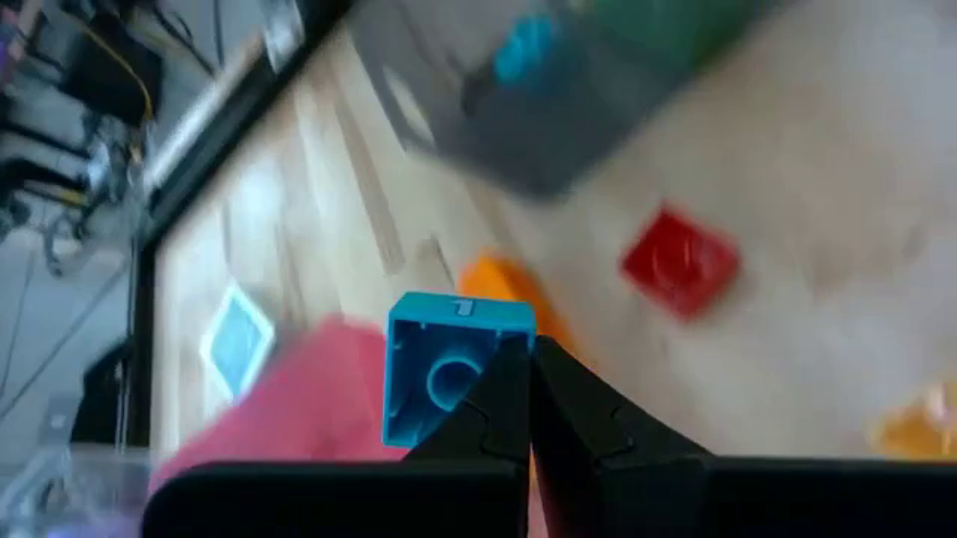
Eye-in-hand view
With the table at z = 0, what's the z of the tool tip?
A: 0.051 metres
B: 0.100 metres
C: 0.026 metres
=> B
